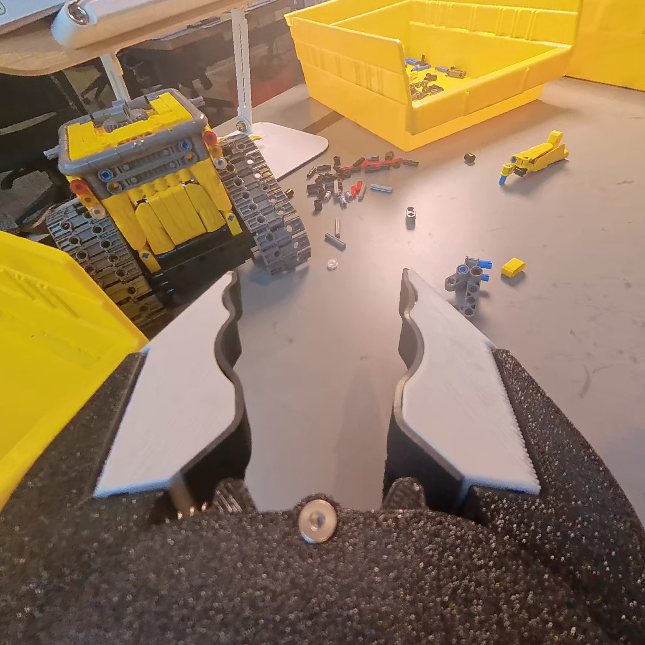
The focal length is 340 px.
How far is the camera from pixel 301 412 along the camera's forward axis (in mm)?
196

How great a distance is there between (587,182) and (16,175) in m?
2.223

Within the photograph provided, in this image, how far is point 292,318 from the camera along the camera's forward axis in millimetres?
241

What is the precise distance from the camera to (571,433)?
71 millimetres

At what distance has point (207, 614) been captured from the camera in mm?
45

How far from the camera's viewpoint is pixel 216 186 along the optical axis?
0.228m

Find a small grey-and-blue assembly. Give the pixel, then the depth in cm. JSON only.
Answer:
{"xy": [469, 282], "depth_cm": 21.3}

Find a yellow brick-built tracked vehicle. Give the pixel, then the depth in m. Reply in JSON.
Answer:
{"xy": [160, 202], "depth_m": 0.214}

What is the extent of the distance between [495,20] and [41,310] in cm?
56.0

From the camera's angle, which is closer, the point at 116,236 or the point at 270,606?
the point at 270,606

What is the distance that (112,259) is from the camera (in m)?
0.227

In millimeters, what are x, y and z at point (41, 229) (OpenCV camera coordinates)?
(-329, -112, 393)

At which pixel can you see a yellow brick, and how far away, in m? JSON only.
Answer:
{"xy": [513, 267], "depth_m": 0.225}

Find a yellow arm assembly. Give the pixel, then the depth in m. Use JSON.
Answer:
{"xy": [534, 162], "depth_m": 0.288}

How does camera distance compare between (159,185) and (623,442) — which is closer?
(623,442)

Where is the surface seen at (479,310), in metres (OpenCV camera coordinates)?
(0.101, -0.009, 0.218)

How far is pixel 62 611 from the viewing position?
0.047 metres

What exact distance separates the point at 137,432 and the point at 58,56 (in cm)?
29.4

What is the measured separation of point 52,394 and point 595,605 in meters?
0.286

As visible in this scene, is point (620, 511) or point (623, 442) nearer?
point (620, 511)

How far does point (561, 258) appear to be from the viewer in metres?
0.232
